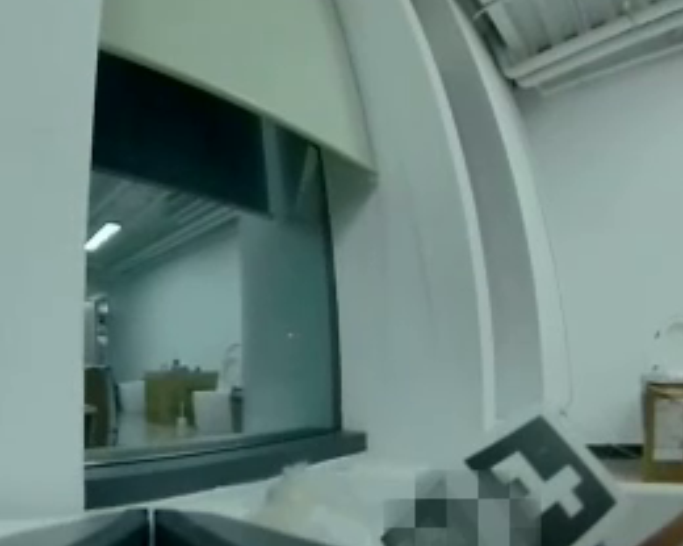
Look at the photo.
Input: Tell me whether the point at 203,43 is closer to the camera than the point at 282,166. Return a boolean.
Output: True
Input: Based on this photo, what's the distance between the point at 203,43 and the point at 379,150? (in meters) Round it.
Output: 0.60 meters
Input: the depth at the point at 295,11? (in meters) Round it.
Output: 1.05 meters
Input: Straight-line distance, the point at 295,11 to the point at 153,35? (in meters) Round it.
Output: 0.58 meters
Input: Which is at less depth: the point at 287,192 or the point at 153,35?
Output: The point at 153,35
